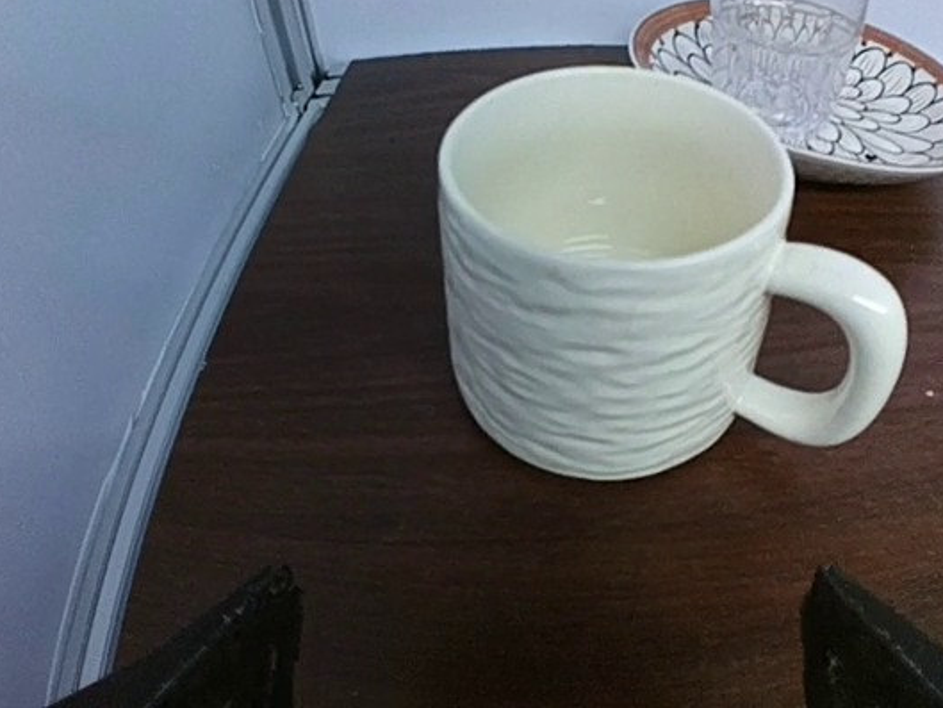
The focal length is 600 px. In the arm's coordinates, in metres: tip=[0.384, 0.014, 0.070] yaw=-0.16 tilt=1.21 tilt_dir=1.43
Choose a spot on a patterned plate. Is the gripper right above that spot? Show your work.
Patterned plate: at (906, 123)
Going straight down, the gripper lands at: (563, 667)
Gap right in the picture ≈ 0.204 m
Gap up in the picture ≈ 0.258 m
Picture right, in the arm's axes = (cos(yaw), sin(yaw)) = (cos(-0.16), sin(-0.16)) = (0.987, -0.159)
Picture up, in the arm's axes = (-sin(yaw), cos(yaw)) = (0.159, 0.987)
Move = gap right * picture right + gap up * picture up = 0.204 * (0.987, -0.159) + 0.258 * (0.159, 0.987) = (0.242, 0.222) m
Goal = tip + move = (0.384, 0.014) + (0.242, 0.222) = (0.626, 0.236) m
Length of the move = sqrt(0.242^2 + 0.222^2) = 0.328 m
Lined up (within 0.02 m)? 0.328 >= 0.02, so no
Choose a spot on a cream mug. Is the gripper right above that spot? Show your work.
Cream mug: at (615, 198)
Going straight down, the gripper lands at: (563, 667)
Gap right in the picture ≈ 0.018 m
Gap up in the picture ≈ 0.131 m
Picture right, in the arm's axes = (cos(yaw), sin(yaw)) = (cos(-0.16), sin(-0.16)) = (0.987, -0.159)
Picture up, in the arm's axes = (-sin(yaw), cos(yaw)) = (0.159, 0.987)
Move = gap right * picture right + gap up * picture up = 0.018 * (0.987, -0.159) + 0.131 * (0.159, 0.987) = (0.039, 0.126) m
Goal = tip + move = (0.384, 0.014) + (0.039, 0.126) = (0.423, 0.140) m
Length of the move = sqrt(0.039^2 + 0.126^2) = 0.132 m
Lined up (within 0.02 m)? 0.132 >= 0.02, so no
